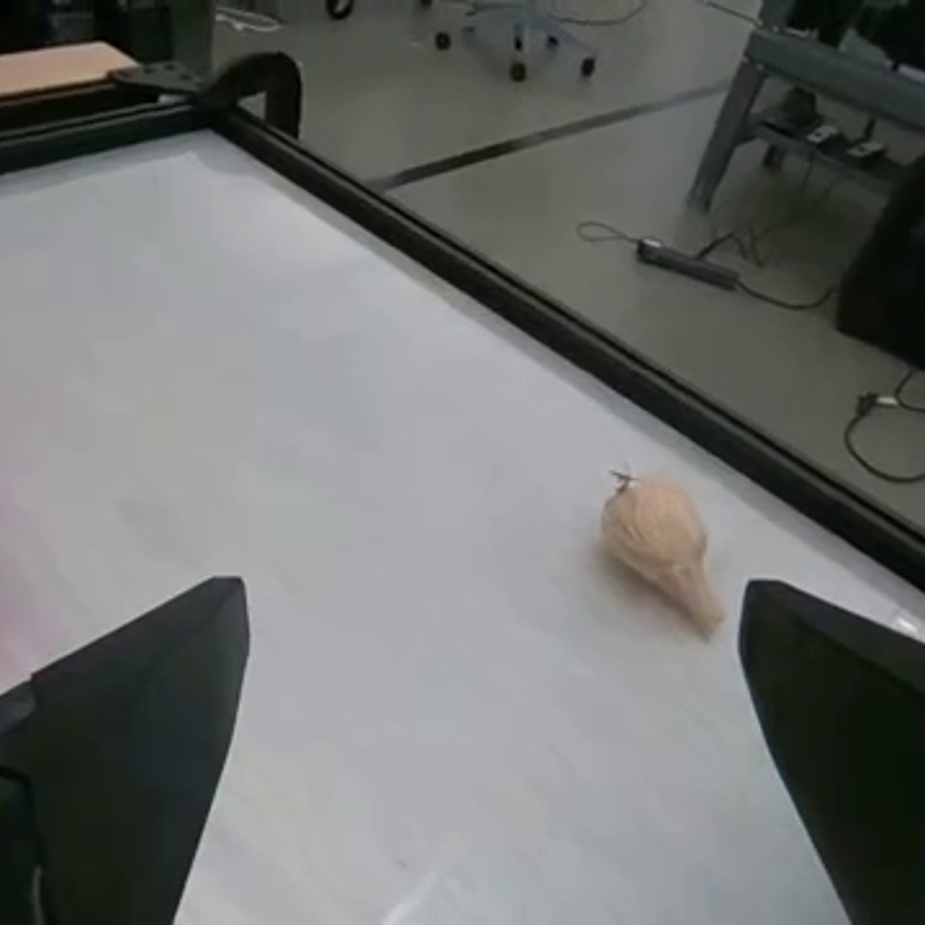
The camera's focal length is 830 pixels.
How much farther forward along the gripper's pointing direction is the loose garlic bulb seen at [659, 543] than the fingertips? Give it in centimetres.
21.8
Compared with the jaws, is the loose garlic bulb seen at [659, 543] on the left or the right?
right
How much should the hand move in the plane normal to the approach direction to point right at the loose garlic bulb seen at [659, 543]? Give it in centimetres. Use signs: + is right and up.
8.6, -9.7
